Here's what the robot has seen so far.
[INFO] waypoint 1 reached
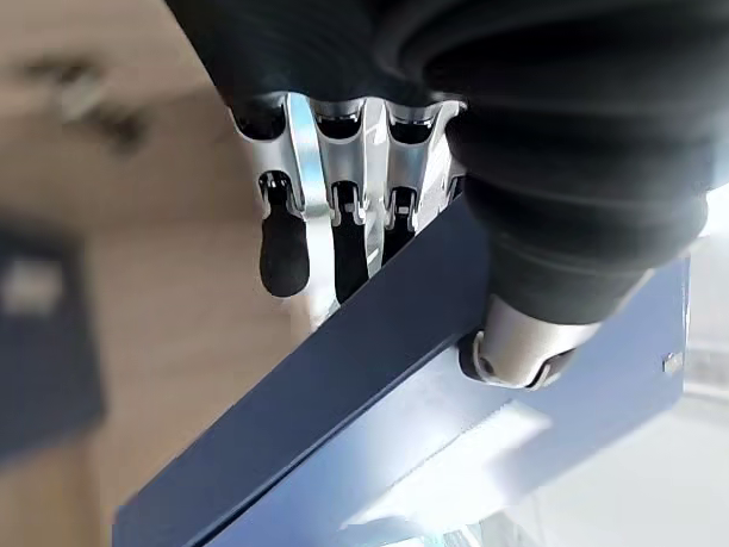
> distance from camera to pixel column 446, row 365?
10.0cm
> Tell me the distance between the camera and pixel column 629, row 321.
13.1cm
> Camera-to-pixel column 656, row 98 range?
4.7cm
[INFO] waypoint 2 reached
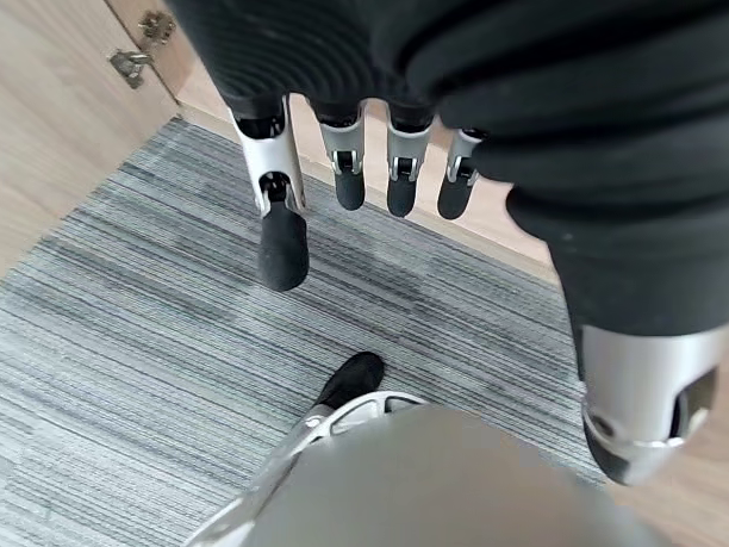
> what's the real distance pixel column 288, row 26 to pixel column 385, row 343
55.7cm
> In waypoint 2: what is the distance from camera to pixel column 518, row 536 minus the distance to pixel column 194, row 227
-55.1cm
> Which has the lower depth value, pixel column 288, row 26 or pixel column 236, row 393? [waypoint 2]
pixel column 288, row 26
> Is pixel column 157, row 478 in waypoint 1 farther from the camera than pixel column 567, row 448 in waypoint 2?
no
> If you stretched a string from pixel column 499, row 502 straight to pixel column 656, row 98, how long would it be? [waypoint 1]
28.3cm
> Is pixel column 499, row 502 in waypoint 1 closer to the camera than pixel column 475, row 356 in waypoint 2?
yes
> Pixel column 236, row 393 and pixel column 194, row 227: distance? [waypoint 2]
28.1cm
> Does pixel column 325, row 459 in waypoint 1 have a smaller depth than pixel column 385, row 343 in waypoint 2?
yes
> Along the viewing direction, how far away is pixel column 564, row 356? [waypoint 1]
9.3cm
